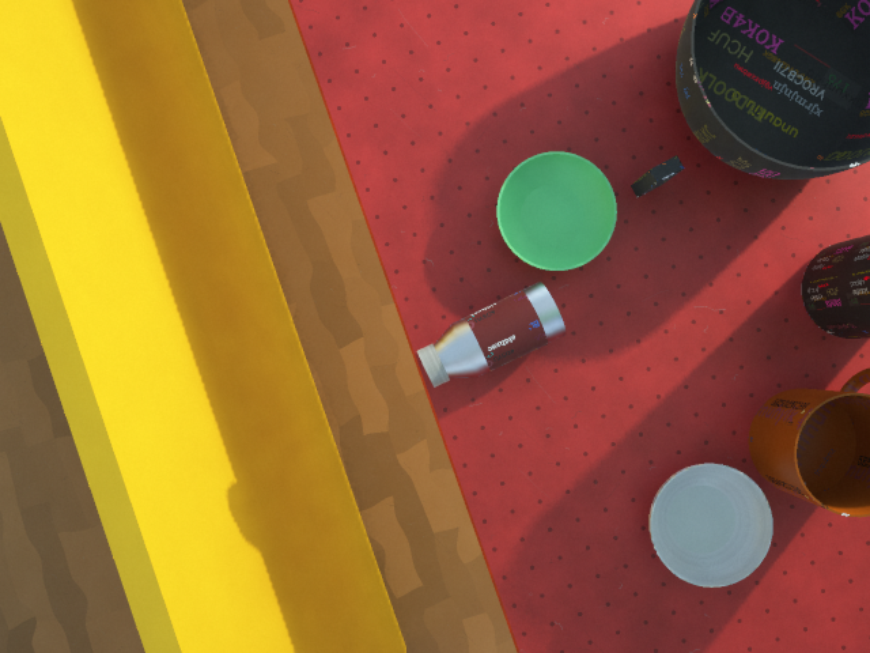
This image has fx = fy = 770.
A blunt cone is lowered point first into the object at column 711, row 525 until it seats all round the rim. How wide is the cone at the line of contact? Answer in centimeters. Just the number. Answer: 9
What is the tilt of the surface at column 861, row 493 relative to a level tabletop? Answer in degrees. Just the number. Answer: 89
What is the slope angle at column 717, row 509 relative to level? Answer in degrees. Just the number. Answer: 0
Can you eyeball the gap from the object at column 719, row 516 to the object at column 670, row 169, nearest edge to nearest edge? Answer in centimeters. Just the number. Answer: 20
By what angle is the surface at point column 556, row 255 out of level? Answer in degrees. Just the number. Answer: 36
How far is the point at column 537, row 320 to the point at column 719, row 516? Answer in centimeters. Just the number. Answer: 21
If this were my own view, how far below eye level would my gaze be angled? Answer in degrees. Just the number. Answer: 88
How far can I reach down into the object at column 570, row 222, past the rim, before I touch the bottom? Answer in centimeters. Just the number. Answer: 2
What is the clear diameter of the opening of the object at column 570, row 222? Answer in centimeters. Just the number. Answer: 9
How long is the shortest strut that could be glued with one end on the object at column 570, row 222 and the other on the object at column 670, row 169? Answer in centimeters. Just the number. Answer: 2
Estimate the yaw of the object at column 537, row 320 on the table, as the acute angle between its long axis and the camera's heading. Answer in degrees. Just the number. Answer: 69
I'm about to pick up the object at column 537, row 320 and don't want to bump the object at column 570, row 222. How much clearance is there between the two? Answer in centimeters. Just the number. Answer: 1
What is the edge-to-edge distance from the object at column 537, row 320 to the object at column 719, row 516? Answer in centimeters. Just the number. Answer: 13
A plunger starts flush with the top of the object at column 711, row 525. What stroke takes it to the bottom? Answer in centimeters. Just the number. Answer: 2
